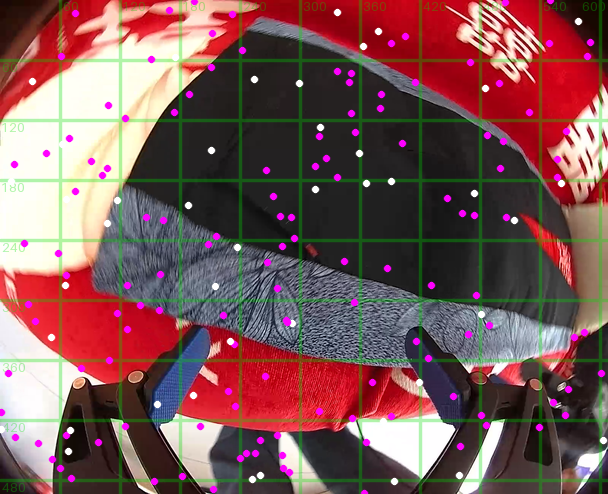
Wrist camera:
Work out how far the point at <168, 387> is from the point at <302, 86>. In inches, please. 9.2 in
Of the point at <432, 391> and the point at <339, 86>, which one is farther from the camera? the point at <339, 86>
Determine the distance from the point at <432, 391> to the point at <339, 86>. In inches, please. 9.5 in
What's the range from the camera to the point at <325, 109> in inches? 6.7 in
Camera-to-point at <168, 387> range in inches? 2.7 in
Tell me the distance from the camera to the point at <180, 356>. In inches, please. 3.2 in
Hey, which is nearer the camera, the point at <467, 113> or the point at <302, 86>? the point at <302, 86>
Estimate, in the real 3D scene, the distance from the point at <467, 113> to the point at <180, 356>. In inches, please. 16.8 in
